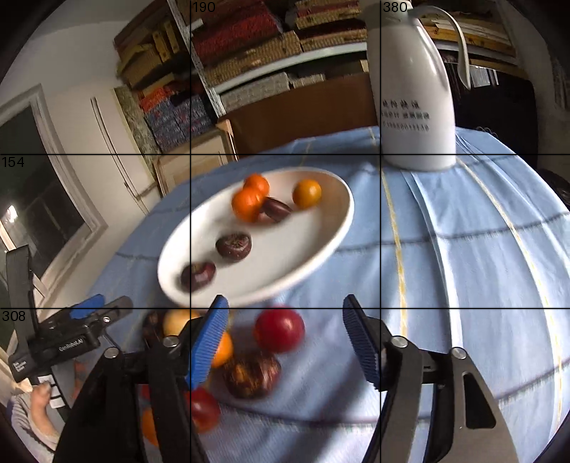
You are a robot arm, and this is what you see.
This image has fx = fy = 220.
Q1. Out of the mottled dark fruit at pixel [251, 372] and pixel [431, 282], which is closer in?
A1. mottled dark fruit at pixel [251, 372]

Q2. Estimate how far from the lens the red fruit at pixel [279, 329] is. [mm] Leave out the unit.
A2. 144

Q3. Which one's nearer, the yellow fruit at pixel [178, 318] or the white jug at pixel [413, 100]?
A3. yellow fruit

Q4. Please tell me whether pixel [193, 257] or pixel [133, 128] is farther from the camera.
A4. pixel [133, 128]

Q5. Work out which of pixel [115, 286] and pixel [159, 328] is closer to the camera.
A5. pixel [159, 328]

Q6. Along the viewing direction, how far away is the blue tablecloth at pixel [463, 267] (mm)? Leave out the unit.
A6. 151

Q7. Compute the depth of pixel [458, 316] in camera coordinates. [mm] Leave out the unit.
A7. 125

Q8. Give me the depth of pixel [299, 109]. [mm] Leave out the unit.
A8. 970

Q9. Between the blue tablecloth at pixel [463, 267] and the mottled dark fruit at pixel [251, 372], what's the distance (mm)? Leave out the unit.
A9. 199

